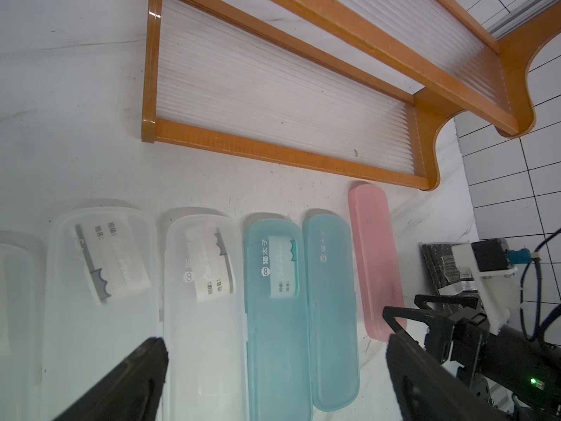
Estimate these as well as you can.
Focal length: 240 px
### Camera distance of the teal case at (275,287) in cm? No need to be exact. Number only.
28

### How long do you think the white label at (116,274) is in cm? No need to be exact. Number only.
7

### please estimate depth for the white label at (116,274)
Give it in cm. No need to be exact. Number only.
21

